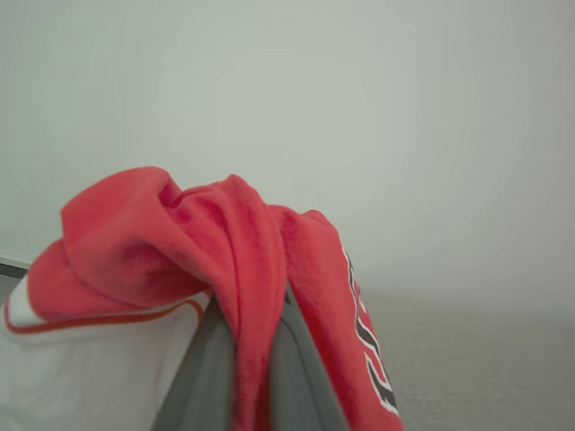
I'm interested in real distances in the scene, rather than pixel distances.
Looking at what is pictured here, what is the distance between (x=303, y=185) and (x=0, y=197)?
2.365ft

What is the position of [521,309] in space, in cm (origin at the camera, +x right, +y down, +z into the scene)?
(58.3, 23.6, 77.0)

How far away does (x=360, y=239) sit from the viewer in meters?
0.683

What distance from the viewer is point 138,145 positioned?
58.1 cm

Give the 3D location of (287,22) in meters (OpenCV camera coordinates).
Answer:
(-0.001, -0.341, 0.510)

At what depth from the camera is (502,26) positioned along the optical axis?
522 millimetres

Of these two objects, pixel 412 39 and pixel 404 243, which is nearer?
pixel 412 39

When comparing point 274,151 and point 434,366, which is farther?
point 274,151

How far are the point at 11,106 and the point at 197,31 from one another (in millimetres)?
432

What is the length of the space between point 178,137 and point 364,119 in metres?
0.374

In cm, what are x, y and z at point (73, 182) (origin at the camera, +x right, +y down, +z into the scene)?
(-48.5, -7.4, 60.6)

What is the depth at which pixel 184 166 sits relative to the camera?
602 millimetres

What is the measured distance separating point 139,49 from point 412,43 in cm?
49.7

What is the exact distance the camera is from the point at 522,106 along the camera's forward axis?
1.896 feet

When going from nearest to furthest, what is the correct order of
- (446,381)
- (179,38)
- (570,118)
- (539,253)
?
(446,381), (179,38), (570,118), (539,253)

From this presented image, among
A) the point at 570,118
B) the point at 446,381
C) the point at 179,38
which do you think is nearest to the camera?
the point at 446,381

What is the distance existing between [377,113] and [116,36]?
51.3 centimetres

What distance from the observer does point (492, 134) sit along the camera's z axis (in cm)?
59.9

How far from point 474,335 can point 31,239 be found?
3.045ft

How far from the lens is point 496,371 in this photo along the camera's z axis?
340 millimetres

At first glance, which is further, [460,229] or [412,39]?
[460,229]

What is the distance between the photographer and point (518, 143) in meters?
0.606

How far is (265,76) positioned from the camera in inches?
21.36
